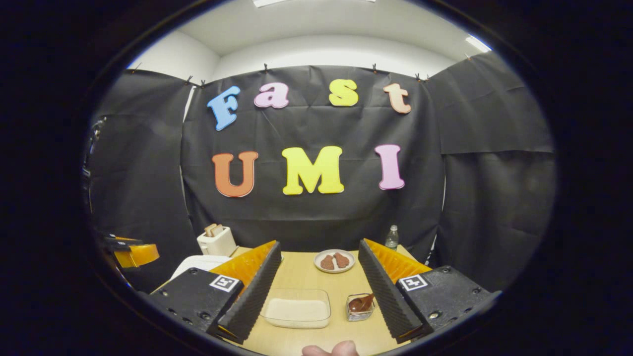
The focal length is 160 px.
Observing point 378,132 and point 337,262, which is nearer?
point 337,262

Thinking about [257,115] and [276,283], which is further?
[257,115]

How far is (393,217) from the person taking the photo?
0.917 m

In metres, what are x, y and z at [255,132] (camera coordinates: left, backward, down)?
(0.388, -0.920, -0.331)

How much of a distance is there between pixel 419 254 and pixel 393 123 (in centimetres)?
113.6

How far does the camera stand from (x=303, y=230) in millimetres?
905

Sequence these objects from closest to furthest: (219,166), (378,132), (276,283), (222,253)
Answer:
(276,283) → (222,253) → (219,166) → (378,132)

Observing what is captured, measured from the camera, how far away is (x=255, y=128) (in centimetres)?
91.9

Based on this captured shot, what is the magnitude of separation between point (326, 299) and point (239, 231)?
720 mm

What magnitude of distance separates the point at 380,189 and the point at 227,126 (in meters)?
1.089

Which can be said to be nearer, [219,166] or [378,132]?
[219,166]

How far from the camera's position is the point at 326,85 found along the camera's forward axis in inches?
38.14

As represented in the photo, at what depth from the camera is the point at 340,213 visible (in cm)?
91.4

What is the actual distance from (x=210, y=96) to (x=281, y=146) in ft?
2.371

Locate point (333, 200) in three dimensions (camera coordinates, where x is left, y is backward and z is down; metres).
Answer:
(-0.101, -0.926, 0.147)

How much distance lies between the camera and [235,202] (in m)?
0.900

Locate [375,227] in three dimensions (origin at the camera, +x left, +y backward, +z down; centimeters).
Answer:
(-37.4, -91.3, 35.2)

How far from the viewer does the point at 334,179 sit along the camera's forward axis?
3.096ft

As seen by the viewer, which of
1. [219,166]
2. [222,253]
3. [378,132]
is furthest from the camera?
[378,132]

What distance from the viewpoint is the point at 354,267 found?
627mm

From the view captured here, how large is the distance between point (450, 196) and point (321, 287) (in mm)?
1035

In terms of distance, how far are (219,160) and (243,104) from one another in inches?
17.89

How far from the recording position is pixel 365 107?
3.209 feet
